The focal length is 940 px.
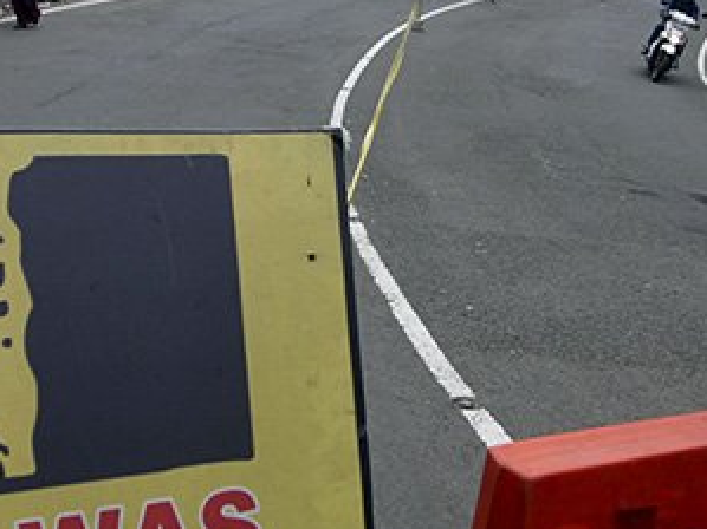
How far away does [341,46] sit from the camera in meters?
14.6

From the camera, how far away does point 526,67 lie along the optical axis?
14.0m

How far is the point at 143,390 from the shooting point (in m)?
1.82

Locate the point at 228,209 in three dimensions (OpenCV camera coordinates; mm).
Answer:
(-253, -117, 1932)

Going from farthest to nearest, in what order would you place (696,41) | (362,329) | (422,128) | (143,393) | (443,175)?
(696,41), (422,128), (443,175), (362,329), (143,393)

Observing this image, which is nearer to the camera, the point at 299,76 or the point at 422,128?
the point at 422,128

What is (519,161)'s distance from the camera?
8532 millimetres

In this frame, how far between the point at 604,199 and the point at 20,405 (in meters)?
6.36

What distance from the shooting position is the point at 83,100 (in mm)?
10149

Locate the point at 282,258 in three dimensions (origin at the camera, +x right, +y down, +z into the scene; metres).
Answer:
(-0.14, -0.02, 1.96)

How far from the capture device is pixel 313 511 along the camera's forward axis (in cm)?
194

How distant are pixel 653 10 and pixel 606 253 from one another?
59.6ft

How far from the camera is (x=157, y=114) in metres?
9.59

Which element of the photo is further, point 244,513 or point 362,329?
point 362,329

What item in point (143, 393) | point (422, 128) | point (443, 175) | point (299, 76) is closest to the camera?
point (143, 393)

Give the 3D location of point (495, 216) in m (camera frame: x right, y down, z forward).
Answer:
(1.06, -0.37, 6.87)

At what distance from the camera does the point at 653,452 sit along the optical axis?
2.03 metres

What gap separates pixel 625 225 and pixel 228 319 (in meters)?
5.44

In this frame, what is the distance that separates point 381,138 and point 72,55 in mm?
5797

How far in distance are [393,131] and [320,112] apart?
3.75 feet

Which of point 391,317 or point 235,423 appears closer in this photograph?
point 235,423

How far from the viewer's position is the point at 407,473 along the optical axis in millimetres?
3619

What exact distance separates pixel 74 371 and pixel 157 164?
0.43 meters
